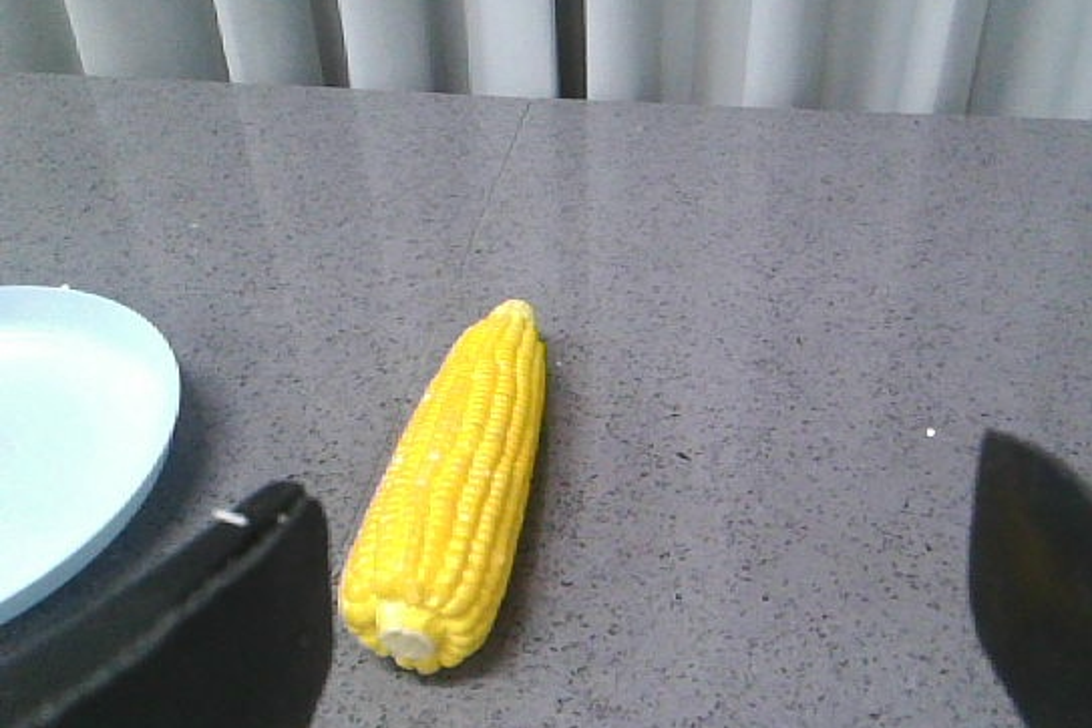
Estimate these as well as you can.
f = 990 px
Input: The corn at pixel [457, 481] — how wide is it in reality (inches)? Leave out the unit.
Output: 2.0
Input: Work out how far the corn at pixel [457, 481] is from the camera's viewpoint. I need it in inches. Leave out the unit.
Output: 13.0
